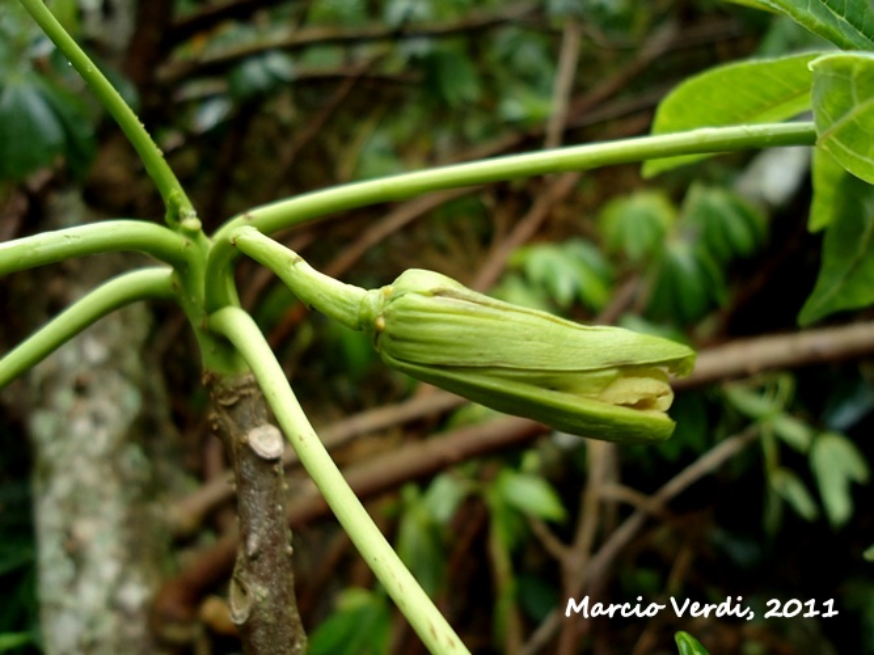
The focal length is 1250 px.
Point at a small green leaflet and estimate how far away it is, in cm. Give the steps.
Location: (734, 100)
Endpoints: (653, 132), (819, 54)
Apparent size = √((819 − 653)² + (132 − 54)²) = 183 px
True size ≈ 2.4 cm
Depth = focal length × true size ÷ apparent size = 1250 × 2.4 ÷ 183 = 16.4 cm
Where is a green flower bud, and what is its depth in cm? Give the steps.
Location: (497, 349)
Endpoints: (233, 239), (670, 404)
Apparent size = √((670 − 233)² + (404 − 239)²) = 467 px
True size ≈ 5.1 cm
Depth = focal length × true size ÷ apparent size = 1250 × 5.1 ÷ 467 = 13.7 cm
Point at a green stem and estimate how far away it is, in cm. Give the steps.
Location: (485, 176)
Endpoints: (218, 239), (810, 123)
Apparent size = √((810 − 218)² + (239 − 123)²) = 603 px
True size ≈ 7.0 cm
Depth = focal length × true size ÷ apparent size = 1250 × 7.0 ÷ 603 = 14.5 cm
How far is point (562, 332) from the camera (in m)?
0.135
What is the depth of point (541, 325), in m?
0.135
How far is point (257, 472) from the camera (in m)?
0.147
